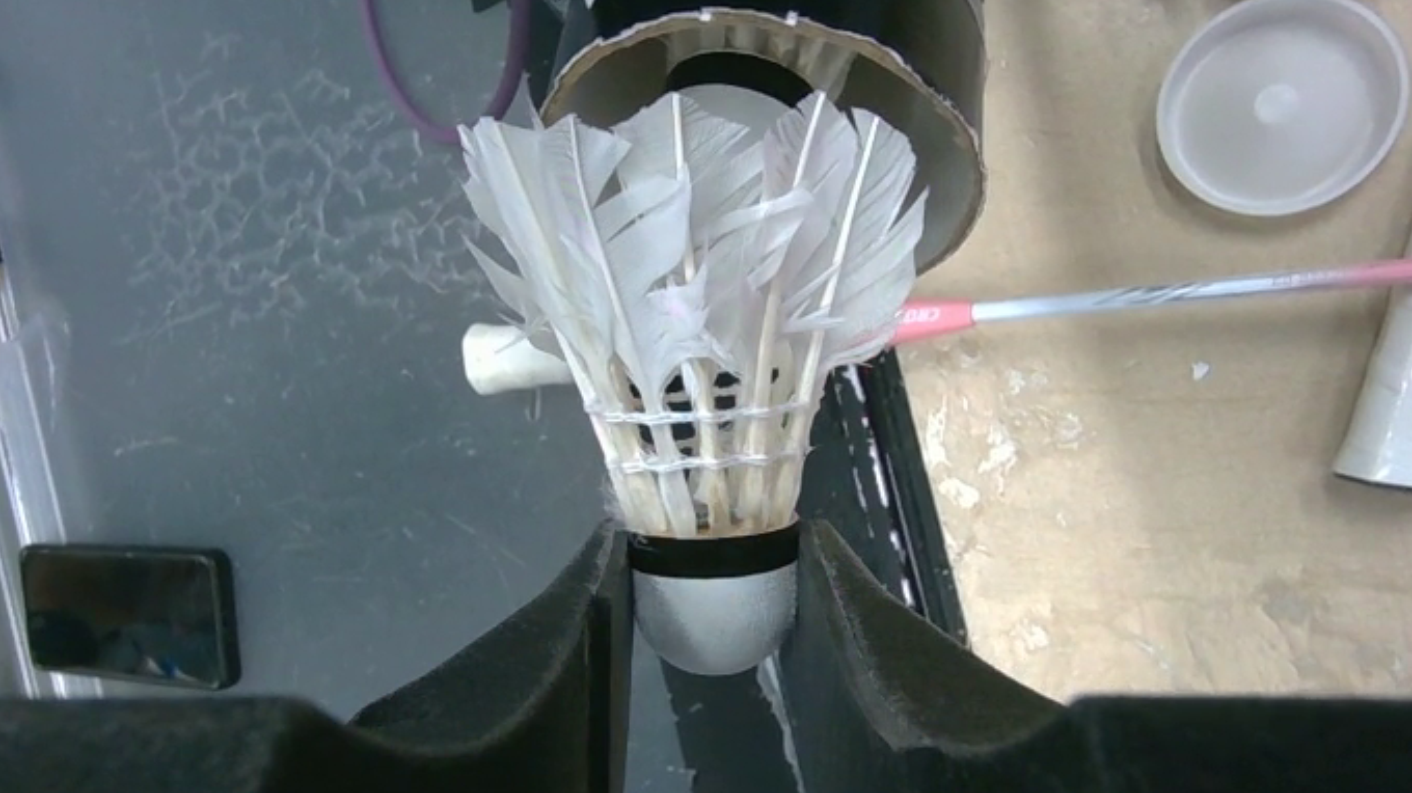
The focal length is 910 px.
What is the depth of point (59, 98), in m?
0.51
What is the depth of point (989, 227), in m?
0.32
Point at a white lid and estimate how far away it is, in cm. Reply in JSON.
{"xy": [1282, 104], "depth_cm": 27.5}
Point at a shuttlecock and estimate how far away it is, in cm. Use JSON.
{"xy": [707, 233], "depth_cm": 11.2}
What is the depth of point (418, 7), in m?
0.40
